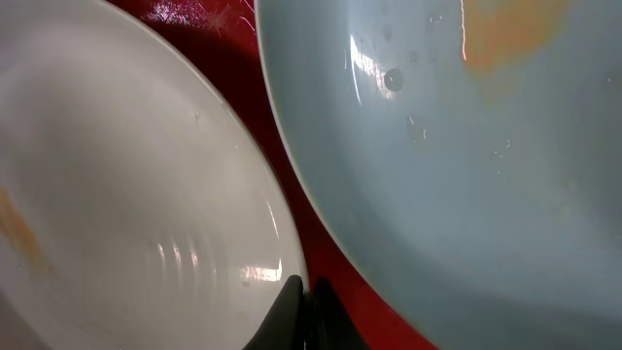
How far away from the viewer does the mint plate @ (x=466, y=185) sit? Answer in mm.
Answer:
81 millimetres.
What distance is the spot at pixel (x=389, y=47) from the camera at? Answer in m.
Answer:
0.078 metres.
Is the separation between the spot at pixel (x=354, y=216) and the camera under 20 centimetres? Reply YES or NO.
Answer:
YES.
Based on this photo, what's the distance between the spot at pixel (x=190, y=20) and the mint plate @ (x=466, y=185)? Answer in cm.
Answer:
9.3 centimetres.
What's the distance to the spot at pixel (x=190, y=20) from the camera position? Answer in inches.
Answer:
3.8 inches.
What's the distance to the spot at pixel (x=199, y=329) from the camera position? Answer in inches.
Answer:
4.6 inches.
